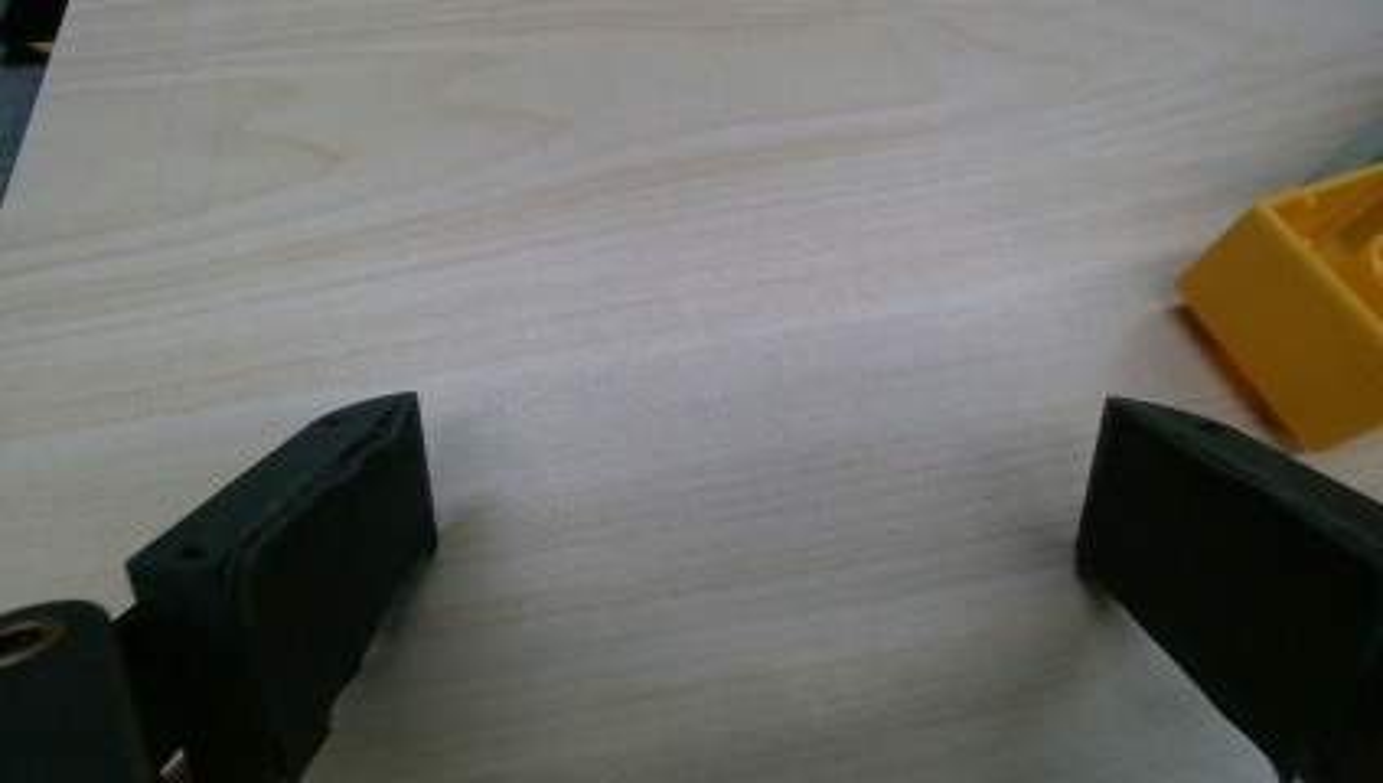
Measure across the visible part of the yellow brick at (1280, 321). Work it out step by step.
Real span: about 3.2 cm
Edges: (1280, 194), (1280, 429)
Span in pixels = 429 - 194 = 235 px
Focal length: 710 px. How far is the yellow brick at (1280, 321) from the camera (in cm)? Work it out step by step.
Depth = focal length * real span / span in pixels = 710 * 3.2 / 235 = 9.7 cm
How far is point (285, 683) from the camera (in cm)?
6.1
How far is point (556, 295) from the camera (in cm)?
11.8
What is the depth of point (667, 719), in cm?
8.8
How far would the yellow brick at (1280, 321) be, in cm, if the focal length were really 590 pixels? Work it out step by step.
Depth = focal length * real span / span in pixels = 590 * 3.2 / 235 = 8.0 cm
